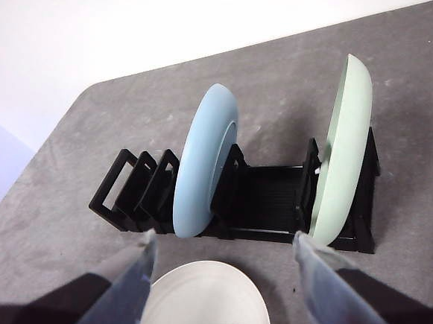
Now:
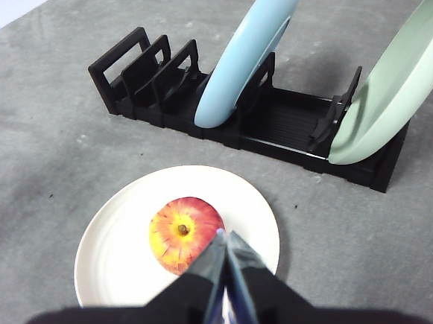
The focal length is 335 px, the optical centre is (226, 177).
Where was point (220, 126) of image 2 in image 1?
[209, 224]
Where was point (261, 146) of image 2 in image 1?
[249, 233]
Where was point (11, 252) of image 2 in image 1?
out of view
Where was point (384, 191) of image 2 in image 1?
[373, 251]
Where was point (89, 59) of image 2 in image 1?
[96, 179]
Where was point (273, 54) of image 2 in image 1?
[234, 144]
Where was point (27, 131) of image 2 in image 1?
[60, 268]
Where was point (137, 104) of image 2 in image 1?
[138, 219]
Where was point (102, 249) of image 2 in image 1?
out of view
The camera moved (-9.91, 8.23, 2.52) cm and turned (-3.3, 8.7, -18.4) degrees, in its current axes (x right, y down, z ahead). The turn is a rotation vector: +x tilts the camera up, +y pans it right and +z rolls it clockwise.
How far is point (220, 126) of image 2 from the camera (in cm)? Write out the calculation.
In image 1: (209, 224)
Lens distortion: small
Without the rotation = (209, 224) rotated by (3.3, -8.7, 18.4) degrees = (147, 190)
Disparity in x = 147 - 220 = -73 px
Pixels from centre = 147 - 226 = -79 px
Depth = (focal length * move right - pixels from centre * move ahead) / disparity = (335 * (-9.91) - (-79) * 2.52) / (-73) = (-3319.85 - (-199.08)) / (-73) = -3120.77 / (-73) = 42.8 cm
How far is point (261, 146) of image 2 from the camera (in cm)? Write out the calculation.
In image 1: (249, 233)
Lens distortion: small
Without the rotation = (249, 233) rotated by (3.3, -8.7, 18.4) degrees = (183, 210)
Disparity in x = 183 - 261 = -78 px
Pixels from centre = 183 - 226 = -43 px
Depth = (focal length * move right - pixels from centre * move ahead) / disparity = (335 * (-9.91) - (-43) * 2.52) / (-78) = (-3319.85 - (-108.36)) / (-78) = -3211.49 / (-78) = 41.2 cm
